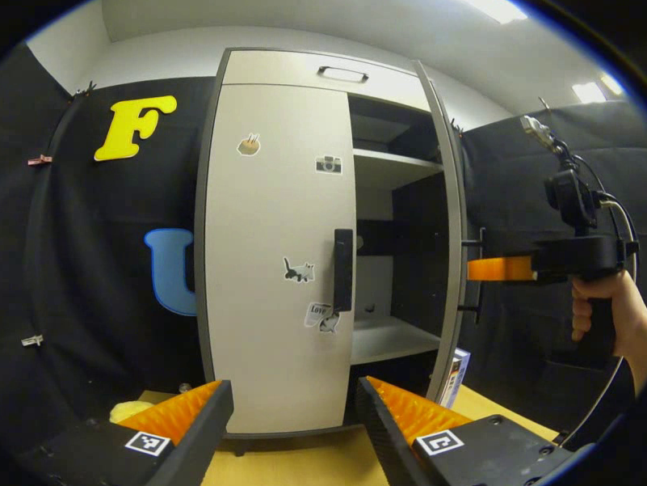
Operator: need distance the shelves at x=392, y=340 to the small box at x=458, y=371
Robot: 22.9 centimeters.
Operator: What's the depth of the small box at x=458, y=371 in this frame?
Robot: 54.6 centimeters.
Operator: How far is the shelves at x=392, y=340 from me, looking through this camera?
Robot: 58.4 centimeters.
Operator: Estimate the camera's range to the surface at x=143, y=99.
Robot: 64.5 centimeters.
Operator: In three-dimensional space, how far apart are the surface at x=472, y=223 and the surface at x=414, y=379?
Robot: 56.5 centimeters.
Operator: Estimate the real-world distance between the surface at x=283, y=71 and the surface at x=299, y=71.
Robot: 3.5 centimeters.
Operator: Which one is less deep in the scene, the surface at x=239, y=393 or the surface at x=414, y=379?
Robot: The surface at x=239, y=393.
